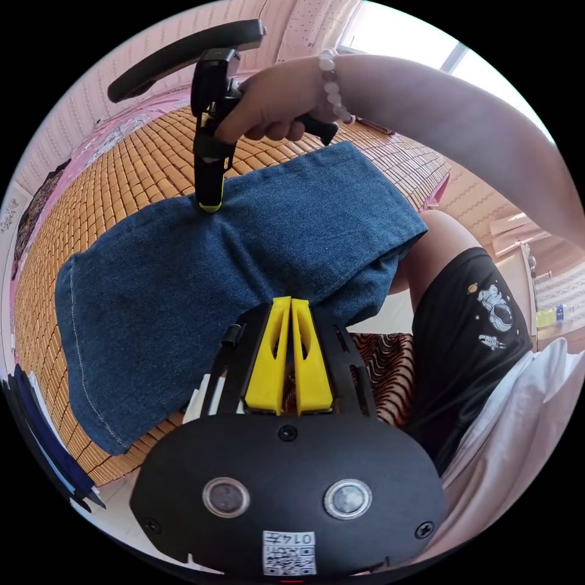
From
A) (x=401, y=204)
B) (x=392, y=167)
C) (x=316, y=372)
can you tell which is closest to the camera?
(x=316, y=372)

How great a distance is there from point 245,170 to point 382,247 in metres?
0.226

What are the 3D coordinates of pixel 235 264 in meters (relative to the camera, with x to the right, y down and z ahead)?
(-0.060, -0.034, 0.166)

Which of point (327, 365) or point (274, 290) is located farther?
point (274, 290)

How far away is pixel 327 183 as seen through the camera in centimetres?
19.9

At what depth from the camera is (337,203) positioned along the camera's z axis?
0.194 m

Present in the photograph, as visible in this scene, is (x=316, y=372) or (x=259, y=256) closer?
(x=316, y=372)

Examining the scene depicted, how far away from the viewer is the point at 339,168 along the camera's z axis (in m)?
0.207

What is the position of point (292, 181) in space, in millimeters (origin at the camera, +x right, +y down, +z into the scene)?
(-2, -151, 193)

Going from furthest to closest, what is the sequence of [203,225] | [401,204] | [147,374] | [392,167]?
1. [392,167]
2. [401,204]
3. [203,225]
4. [147,374]

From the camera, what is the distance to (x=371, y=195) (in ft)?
0.675

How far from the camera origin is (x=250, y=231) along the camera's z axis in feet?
0.560

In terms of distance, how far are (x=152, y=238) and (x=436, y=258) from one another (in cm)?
39.5

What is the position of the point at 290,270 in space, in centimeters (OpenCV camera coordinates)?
(-0.3, -2.7, 16.7)

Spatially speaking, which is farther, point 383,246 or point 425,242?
point 425,242

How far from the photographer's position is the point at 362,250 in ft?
0.597

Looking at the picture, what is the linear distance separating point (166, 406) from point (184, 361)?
0.059 meters

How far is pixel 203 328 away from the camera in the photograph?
147mm

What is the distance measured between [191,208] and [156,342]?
0.510ft

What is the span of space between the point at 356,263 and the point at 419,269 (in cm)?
16.2

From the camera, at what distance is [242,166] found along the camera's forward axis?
214 mm

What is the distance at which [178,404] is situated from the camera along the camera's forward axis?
0.427 feet

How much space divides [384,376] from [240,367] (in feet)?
0.779
